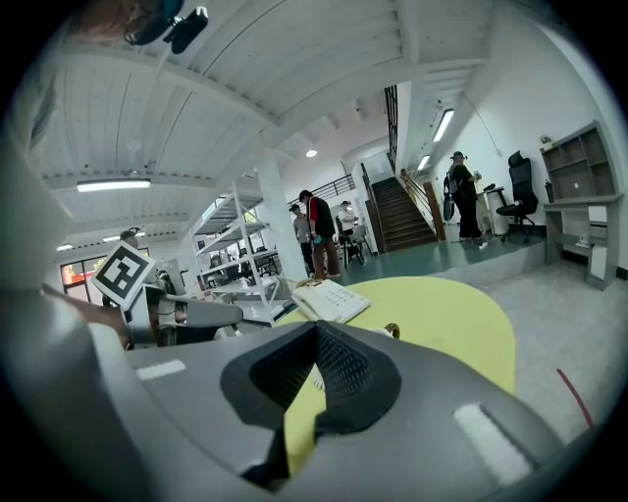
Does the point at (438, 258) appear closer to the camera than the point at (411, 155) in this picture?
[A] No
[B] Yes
B
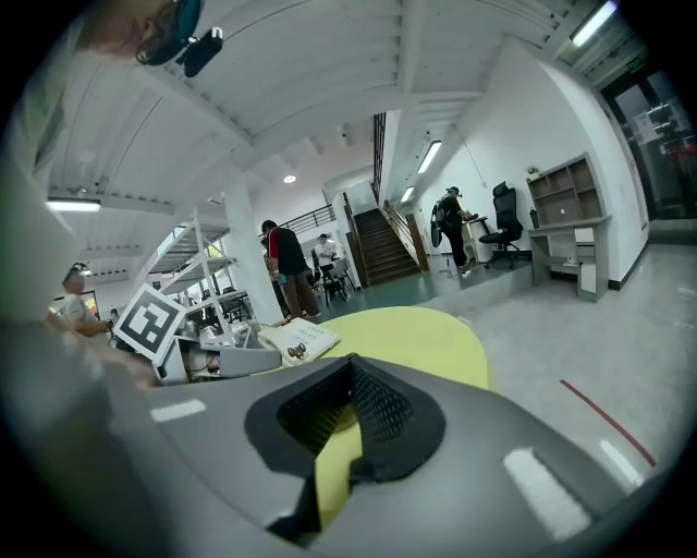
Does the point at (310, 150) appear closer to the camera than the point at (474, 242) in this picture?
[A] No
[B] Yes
A
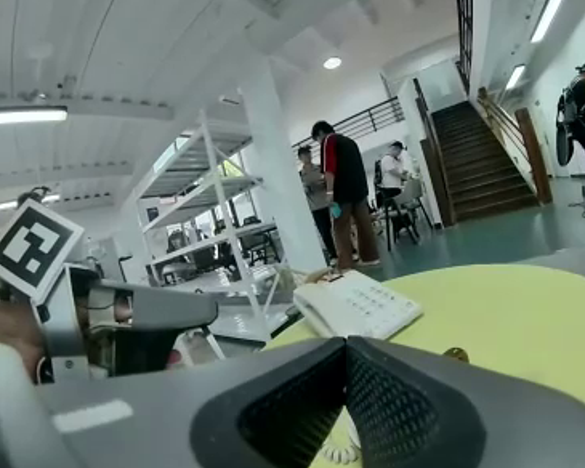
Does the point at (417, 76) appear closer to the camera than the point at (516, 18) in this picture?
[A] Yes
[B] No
B
